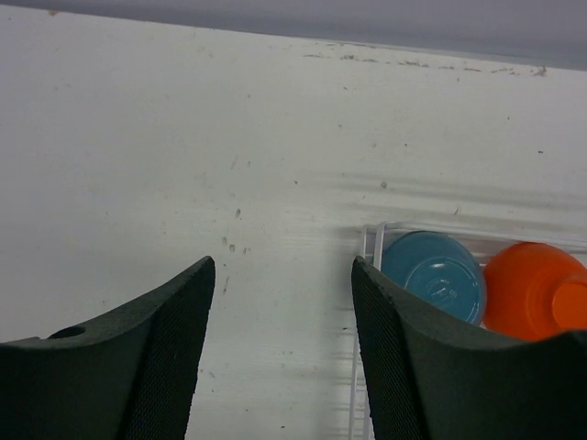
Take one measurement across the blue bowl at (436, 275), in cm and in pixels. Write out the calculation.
Real size ≈ 9.1 cm
Edges: (393, 243), (485, 296)
Size in pixels = sqrt((485 - 393)^2 + (296 - 243)^2) = 106 px
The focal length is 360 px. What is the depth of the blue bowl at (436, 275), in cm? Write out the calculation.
Depth = focal length * real size / size in pixels = 360 * 9.1 / 106 = 30.9 cm
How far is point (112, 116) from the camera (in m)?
0.383
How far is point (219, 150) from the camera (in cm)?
39.0
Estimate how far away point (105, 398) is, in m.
0.067
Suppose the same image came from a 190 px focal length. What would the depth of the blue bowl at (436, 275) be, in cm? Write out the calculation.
Depth = focal length * real size / size in pixels = 190 * 9.1 / 106 = 16.3 cm
